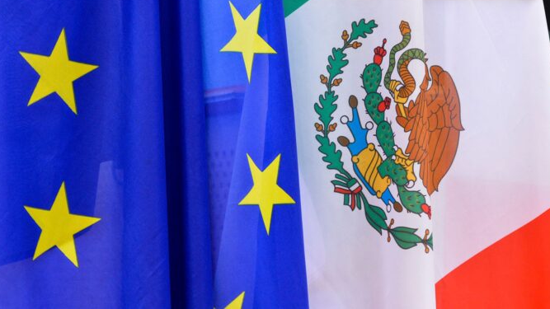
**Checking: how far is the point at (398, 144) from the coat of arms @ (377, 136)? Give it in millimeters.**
31 mm

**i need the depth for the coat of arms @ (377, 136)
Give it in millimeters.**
1262 mm

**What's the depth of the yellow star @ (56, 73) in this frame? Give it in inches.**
44.8 in

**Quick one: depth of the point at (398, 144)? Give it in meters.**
1.251 m

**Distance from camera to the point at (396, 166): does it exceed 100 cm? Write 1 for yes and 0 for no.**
1

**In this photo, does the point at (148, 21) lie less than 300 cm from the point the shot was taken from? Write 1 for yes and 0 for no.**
1

